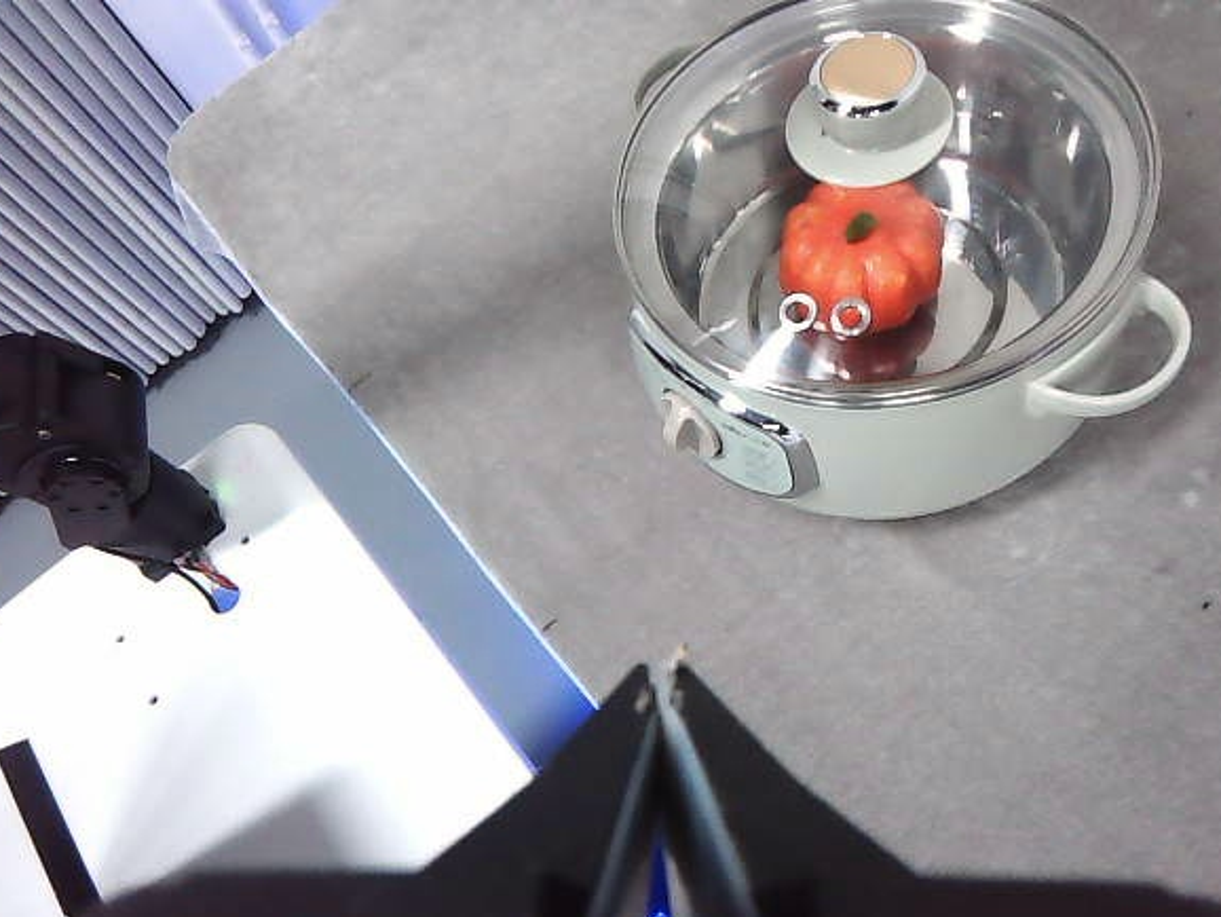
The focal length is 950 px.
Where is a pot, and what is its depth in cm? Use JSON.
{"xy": [1036, 159], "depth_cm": 47.4}
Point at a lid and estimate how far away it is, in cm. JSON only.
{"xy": [871, 273], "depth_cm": 45.7}
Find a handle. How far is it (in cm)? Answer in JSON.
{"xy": [1154, 301], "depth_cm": 39.8}
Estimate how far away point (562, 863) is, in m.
0.079
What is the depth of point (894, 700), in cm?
46.8
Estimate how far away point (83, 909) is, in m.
0.338
